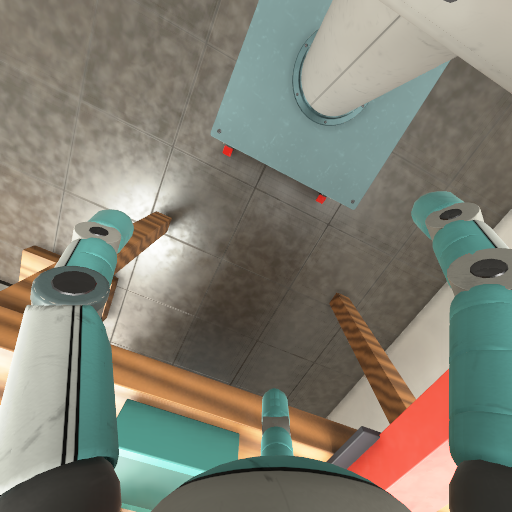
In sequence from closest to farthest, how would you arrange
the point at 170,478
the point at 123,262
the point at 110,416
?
the point at 110,416
the point at 170,478
the point at 123,262

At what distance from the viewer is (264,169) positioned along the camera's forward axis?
3.098 ft

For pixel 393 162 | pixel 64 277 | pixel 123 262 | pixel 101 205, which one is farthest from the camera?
pixel 101 205

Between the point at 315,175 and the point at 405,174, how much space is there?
522mm

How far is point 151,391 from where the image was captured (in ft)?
1.148

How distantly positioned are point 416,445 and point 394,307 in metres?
0.992

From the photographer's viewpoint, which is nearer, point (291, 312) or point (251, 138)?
point (251, 138)

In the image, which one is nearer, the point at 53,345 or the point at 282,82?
the point at 53,345

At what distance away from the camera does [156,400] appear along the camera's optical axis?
34.9cm

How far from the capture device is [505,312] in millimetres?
63

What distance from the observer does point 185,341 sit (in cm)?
126.8

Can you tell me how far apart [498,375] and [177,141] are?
1.034 meters

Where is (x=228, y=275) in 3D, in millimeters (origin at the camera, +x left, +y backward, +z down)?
(129, -1120, 92)

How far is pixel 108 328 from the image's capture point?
1.238 meters

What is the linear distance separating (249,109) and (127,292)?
3.233 ft

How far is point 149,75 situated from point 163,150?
0.785ft

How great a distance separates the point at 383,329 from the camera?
123.4 centimetres

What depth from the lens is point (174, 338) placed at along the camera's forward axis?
1.261 metres

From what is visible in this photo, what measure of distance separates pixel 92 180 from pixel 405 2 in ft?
3.712

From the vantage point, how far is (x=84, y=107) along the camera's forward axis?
0.867 meters

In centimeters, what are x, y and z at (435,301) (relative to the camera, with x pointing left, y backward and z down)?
(-85.6, -113.8, 21.7)

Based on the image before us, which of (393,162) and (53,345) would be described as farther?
(393,162)

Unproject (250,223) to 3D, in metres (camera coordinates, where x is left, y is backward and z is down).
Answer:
(0.024, -1.026, -0.140)
